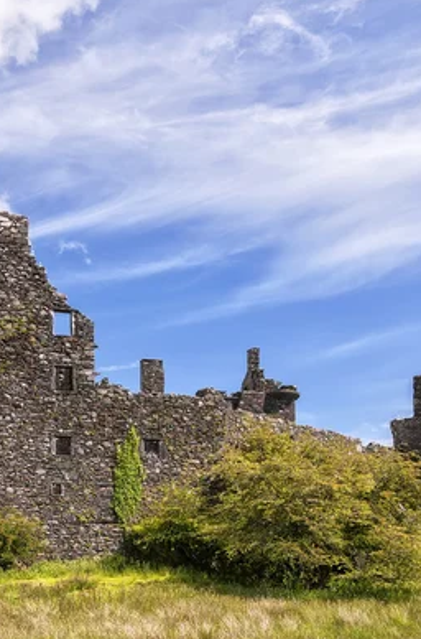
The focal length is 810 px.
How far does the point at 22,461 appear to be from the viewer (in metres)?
27.2

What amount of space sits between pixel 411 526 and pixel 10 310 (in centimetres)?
1466

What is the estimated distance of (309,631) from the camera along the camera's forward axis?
1277cm

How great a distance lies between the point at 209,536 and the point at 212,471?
413cm

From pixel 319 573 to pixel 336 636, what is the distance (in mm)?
10663

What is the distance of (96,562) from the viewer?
2638 cm

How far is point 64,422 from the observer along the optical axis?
27.9 m

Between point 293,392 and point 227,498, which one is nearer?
point 227,498

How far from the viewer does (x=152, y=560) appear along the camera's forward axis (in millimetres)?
26574

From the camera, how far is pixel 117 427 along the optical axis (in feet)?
93.7

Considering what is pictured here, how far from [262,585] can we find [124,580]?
3.98 metres

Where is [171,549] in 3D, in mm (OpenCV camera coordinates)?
(-1255, 7372, 26164)

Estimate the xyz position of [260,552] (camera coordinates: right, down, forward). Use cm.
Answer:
(133, 623, 2194)

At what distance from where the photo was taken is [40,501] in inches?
1073

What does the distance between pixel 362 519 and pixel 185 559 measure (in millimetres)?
6616

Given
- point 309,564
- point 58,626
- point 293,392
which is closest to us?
point 58,626

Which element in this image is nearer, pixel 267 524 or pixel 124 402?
pixel 267 524

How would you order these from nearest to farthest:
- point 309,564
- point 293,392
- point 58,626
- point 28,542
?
point 58,626 → point 309,564 → point 28,542 → point 293,392

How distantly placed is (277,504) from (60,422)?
31.1 feet

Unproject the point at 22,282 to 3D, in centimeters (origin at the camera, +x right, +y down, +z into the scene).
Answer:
(-660, -128, 2793)

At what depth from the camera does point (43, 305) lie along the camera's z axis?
28.1m

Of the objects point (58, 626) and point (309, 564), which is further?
point (309, 564)

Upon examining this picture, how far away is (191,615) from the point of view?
45.0 feet
